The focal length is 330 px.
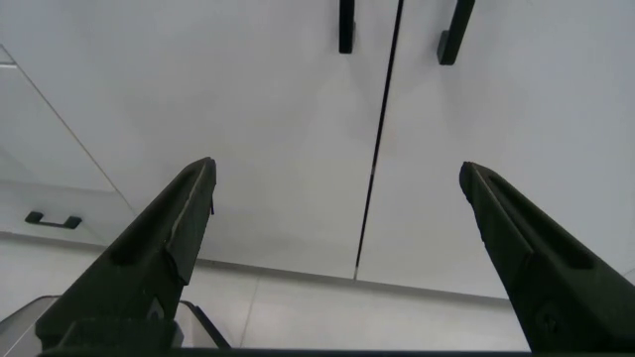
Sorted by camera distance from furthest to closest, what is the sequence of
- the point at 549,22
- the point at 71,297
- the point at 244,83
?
the point at 244,83, the point at 549,22, the point at 71,297

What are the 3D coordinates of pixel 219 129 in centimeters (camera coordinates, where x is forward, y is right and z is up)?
(37.5, -10.8, 5.5)

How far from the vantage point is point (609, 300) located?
0.067m

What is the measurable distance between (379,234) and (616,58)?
13.03 inches

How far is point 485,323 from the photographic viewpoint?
641mm

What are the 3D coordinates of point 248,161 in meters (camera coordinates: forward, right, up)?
(0.410, -0.083, 0.020)

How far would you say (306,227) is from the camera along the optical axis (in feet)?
1.688

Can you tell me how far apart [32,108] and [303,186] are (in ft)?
1.121

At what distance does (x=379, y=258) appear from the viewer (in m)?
0.550

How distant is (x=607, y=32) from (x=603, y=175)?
168 millimetres

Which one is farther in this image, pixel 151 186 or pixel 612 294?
pixel 151 186

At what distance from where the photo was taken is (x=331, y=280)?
2.348 feet

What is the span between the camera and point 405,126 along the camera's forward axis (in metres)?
0.335

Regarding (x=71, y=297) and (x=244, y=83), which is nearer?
(x=71, y=297)

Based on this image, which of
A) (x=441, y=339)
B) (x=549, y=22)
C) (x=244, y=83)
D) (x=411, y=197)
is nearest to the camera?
(x=549, y=22)

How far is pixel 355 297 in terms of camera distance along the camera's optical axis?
2.273 feet

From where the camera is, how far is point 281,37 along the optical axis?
0.915 ft

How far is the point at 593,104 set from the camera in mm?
282

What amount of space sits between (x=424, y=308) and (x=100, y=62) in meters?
0.675

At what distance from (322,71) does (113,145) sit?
1.003 ft

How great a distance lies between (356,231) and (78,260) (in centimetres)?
71.2

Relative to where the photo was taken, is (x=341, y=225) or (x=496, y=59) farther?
(x=341, y=225)

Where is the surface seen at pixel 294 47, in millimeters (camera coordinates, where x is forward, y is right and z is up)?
(284, -18, 113)
